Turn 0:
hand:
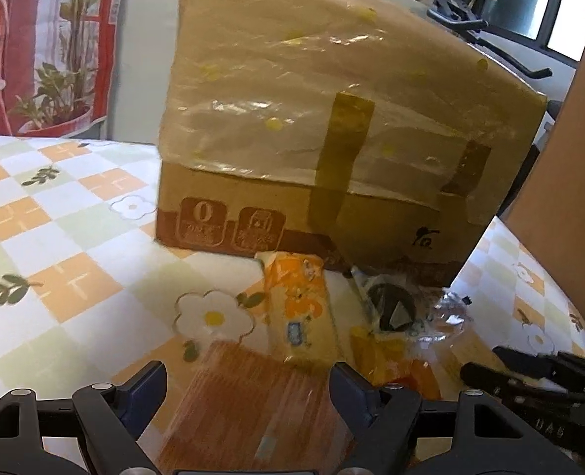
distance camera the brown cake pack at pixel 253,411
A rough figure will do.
Around 6 in.
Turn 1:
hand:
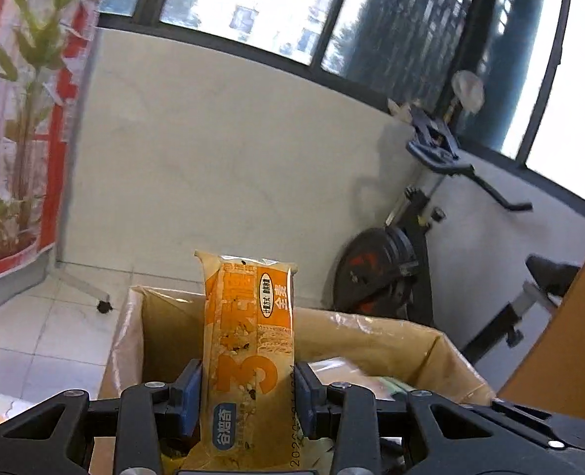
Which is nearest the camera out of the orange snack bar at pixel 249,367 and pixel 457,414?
Pixel 457,414, it seems.
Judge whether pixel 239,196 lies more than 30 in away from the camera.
Yes.
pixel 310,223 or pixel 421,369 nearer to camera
The nearer one is pixel 421,369.
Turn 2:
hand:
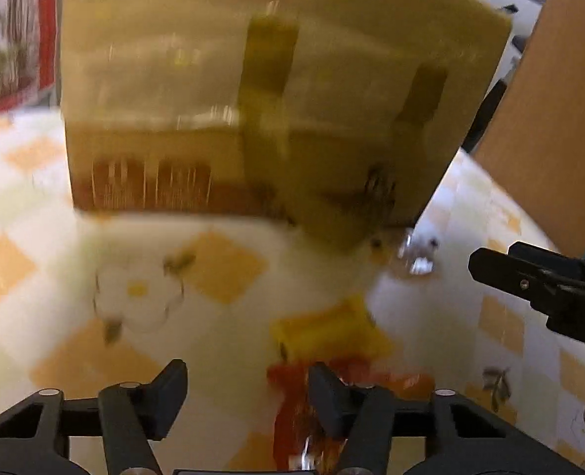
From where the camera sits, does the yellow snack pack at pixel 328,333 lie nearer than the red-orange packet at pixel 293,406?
No.
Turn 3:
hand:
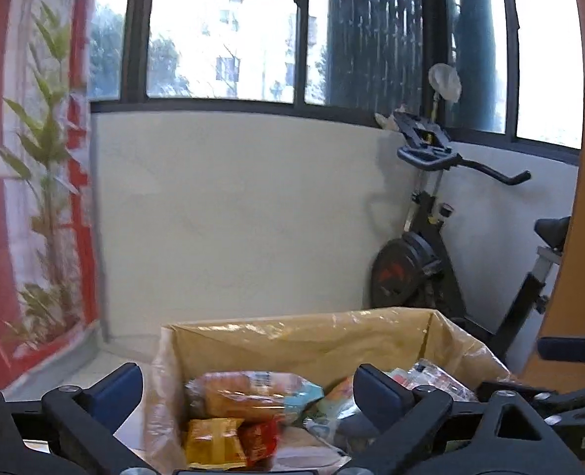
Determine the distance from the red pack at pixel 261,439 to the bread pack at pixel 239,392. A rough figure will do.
About 2 in.
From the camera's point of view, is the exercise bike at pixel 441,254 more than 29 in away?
Yes.
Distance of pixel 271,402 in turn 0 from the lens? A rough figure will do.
It's 6 in away.
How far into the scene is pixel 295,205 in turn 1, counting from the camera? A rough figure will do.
63 in.
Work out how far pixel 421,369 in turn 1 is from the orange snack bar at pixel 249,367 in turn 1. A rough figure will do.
That's roughly 10 in.
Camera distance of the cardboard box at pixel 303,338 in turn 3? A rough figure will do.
Roughly 14 in from the viewpoint.
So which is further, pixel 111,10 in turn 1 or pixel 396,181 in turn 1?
Pixel 396,181 in turn 1 is further.
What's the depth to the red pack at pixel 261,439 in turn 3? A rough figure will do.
Looks like 10 in.
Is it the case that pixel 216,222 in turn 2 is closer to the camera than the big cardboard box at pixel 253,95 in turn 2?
No.
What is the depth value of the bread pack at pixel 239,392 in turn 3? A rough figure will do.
11 in.
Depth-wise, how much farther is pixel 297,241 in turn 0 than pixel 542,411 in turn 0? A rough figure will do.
By about 5 in.
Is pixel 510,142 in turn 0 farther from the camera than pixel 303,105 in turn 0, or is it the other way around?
Pixel 510,142 in turn 0 is further away.
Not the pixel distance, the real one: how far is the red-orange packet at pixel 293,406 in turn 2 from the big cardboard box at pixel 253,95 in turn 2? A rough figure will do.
It comes to 7 in.
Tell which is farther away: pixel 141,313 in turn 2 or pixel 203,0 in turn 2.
It would be pixel 141,313 in turn 2.
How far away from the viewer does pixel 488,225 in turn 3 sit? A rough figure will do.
Roughly 53 in.
